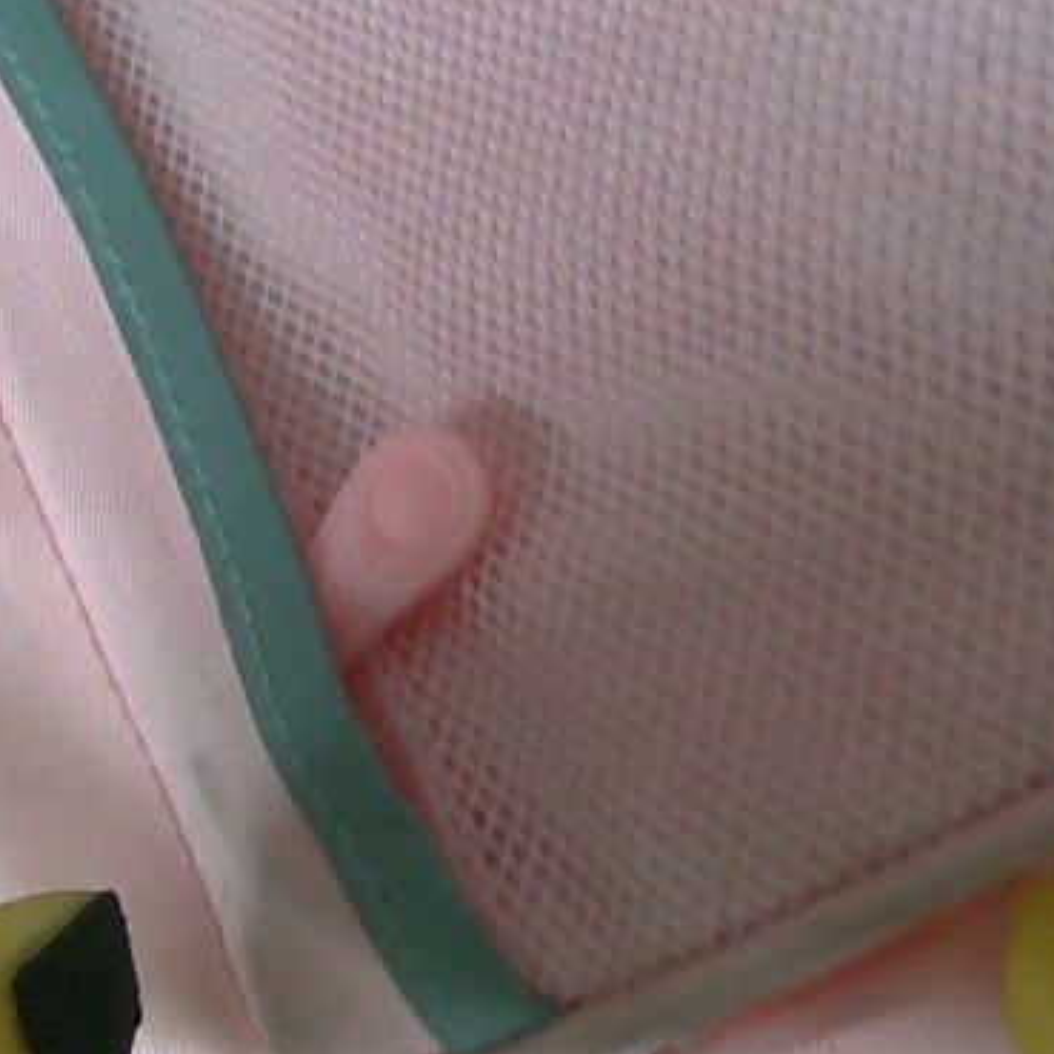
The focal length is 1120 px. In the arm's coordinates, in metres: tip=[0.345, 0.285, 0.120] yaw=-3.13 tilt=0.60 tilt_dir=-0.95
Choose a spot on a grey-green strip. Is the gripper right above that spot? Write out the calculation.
Grey-green strip: pixel (432, 941)
Spot straight below the gripper: (572, 931)
Offset right in the image ≈ -0.012 m
Offset up in the image ≈ -0.002 m
Image right, in the arm's axes = (cos(yaw), sin(yaw)) = (cos(-3.13), sin(-3.13)) = (-1.000, -0.012)
Image up, in the arm's axes = (-sin(yaw), cos(yaw)) = (0.012, -1.000)
Move = offset right × image right + offset up × image up = -0.012 × (-1.000, -0.012) + (-0.002) × (0.012, -1.000) = (0.012, 0.002) m
Goal = tip + move = (0.345, 0.285) + (0.012, 0.002) = (0.357, 0.287) m
Length of the move = √(0.012² + 0.002²) = 0.012 m
Lined up (within 0.02 m)? 0.012 < 0.02, so yes
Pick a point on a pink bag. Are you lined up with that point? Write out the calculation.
Pink bag: pixel (869, 292)
Spot straight below the gripper: (572, 931)
Offset right in the image ≈ 0.026 m
Offset up in the image ≈ 0.053 m
Image right, in the arm's axes = (cos(yaw), sin(yaw)) = (cos(-3.13), sin(-3.13)) = (-1.000, -0.012)
Image up, in the arm's axes = (-sin(yaw), cos(yaw)) = (0.012, -1.000)
Move = offset right × image right + offset up × image up = 0.026 × (-1.000, -0.012) + 0.053 × (0.012, -1.000) = (-0.025, -0.053) m
Goal = tip + move = (0.345, 0.285) + (-0.025, -0.053) = (0.320, 0.232) m
Length of the move = √((-0.025)² + (-0.053)²) = 0.059 m
Lined up (within 0.02 m)? 0.059 ≥ 0.02, so no
